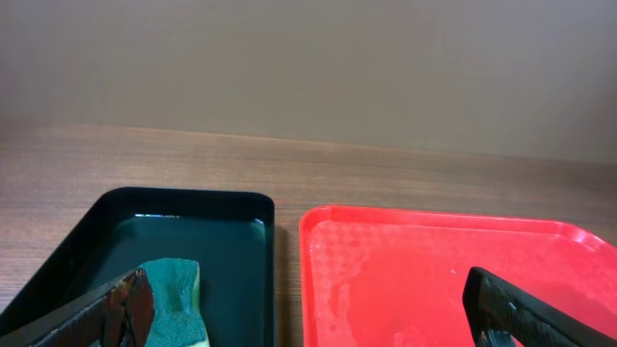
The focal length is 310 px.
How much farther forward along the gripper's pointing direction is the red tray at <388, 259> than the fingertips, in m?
Approximately 0.203 metres.
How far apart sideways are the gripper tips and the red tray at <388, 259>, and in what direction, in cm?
For the red tray at <388, 259>: 9.0 centimetres right.
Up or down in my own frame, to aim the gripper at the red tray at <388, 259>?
It's down.
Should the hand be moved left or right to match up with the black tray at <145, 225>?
Going by the photo, left.
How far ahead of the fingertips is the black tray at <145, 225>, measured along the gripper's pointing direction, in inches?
Approximately 8.6 inches.
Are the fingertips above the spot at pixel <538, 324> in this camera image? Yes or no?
Yes.
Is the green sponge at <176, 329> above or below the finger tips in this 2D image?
The green sponge at <176, 329> appears below the finger tips in the 2D image.
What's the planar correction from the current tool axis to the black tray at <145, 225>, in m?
Move 0.184 metres left and 0.132 metres down.
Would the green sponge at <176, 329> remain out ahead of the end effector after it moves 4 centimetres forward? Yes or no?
Yes.
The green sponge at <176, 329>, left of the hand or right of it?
Left, no doubt.
